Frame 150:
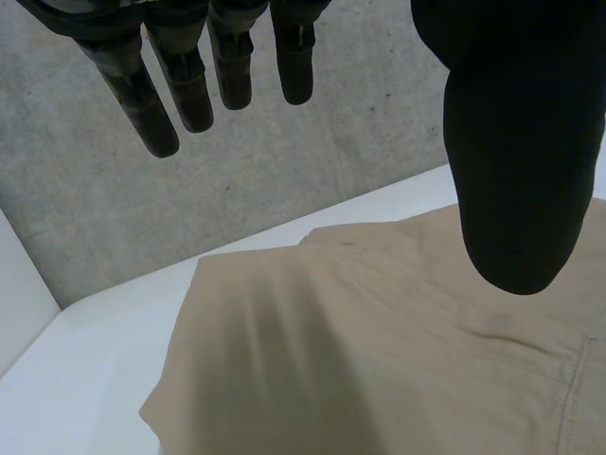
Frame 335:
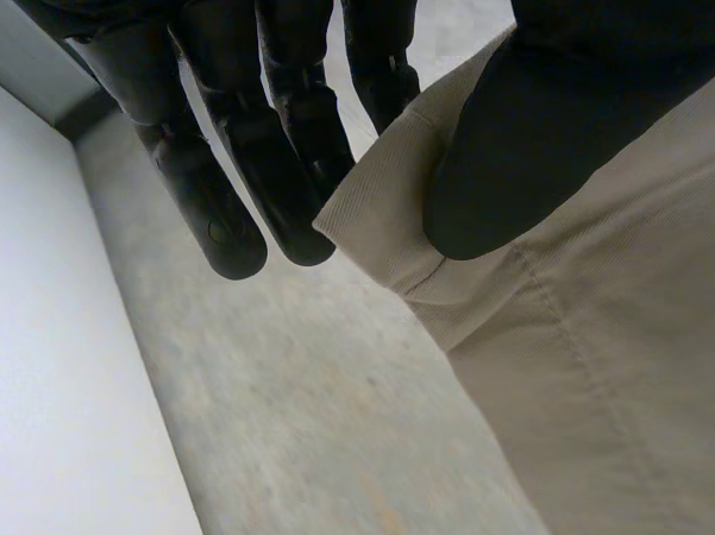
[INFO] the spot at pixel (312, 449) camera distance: 61.5 centimeters
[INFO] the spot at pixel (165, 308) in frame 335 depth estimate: 83.3 centimeters
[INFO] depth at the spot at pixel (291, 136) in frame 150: 68.7 centimeters
